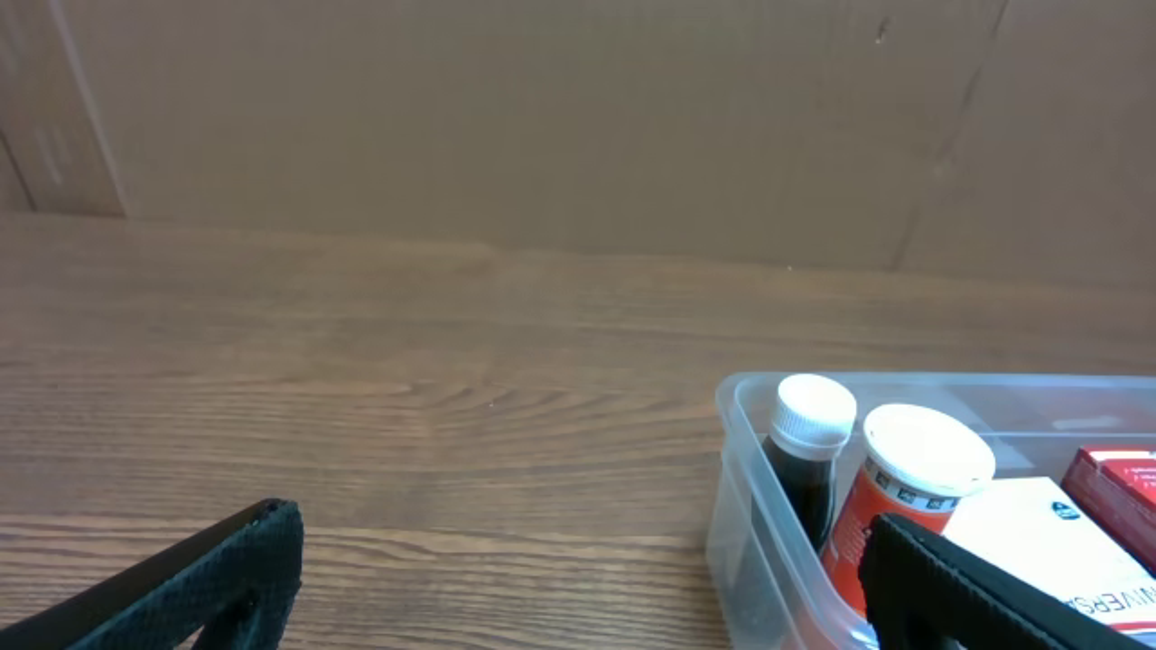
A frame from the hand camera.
Input: With respect to the white cap at (813, 421), is the container at (1037, 414) on the right or the left as seen in the photo?
A: left B: right
Output: B
Input: The red box at (1109, 479) is the destination. Which way should the white cap at (813, 421) be pushed: left or right?
A: left B: right
Output: B
Input: Suppose the fingers open to 1.1 cm. Is the white cap at (813, 421) narrow enough to slip between them?
A: Yes B: No
Output: B
